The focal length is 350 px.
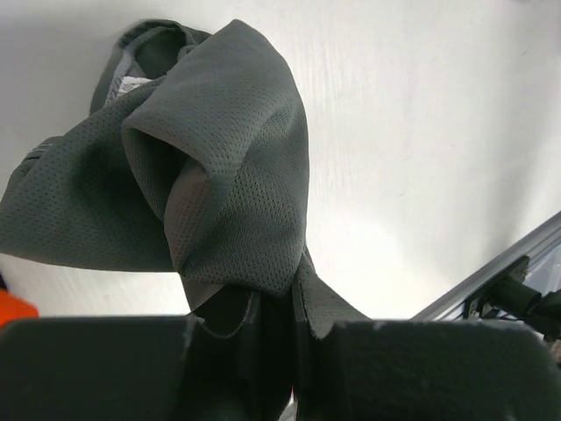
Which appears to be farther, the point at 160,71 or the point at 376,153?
the point at 376,153

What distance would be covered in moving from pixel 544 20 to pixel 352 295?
424 millimetres

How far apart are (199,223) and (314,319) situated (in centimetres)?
4.5

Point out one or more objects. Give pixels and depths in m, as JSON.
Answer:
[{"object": "dark grey t-shirt", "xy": [219, 158], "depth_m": 0.095}]

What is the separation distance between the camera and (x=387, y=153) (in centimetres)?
36.7

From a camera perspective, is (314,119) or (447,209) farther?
(447,209)

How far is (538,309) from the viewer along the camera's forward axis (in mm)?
590

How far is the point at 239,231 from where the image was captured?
0.102m

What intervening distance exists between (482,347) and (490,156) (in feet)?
1.746

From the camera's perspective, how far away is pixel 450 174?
0.442m

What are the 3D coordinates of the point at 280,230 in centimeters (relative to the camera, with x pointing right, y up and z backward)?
(-0.1, -0.4, -10.4)

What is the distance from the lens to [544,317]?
0.567 meters

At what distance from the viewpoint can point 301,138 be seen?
5.10 inches

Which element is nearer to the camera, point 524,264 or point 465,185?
point 465,185

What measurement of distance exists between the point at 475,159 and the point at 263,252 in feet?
1.493

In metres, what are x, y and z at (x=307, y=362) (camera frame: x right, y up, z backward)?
(0.004, -0.022, -0.051)

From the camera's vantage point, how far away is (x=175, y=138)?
0.093 m

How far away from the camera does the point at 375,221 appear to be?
1.301ft
